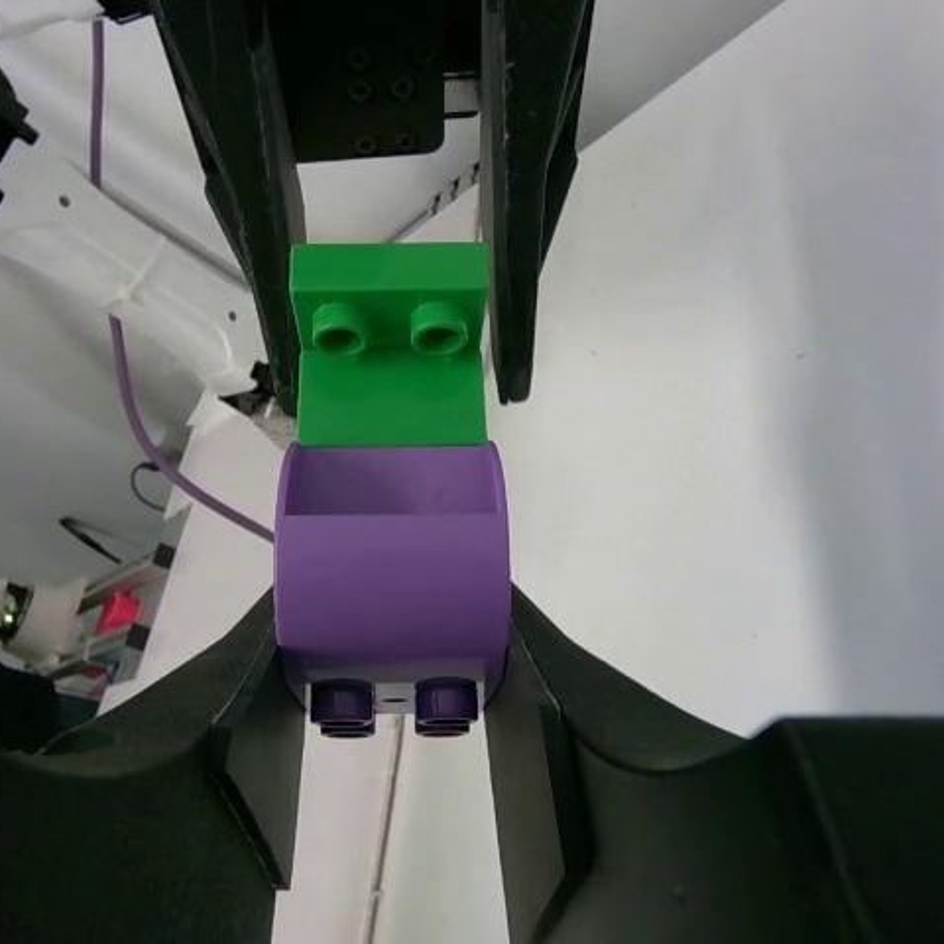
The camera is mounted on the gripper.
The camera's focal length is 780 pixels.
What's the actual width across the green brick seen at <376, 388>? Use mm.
I'd estimate 31 mm.
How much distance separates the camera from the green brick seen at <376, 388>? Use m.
0.132 m or so.
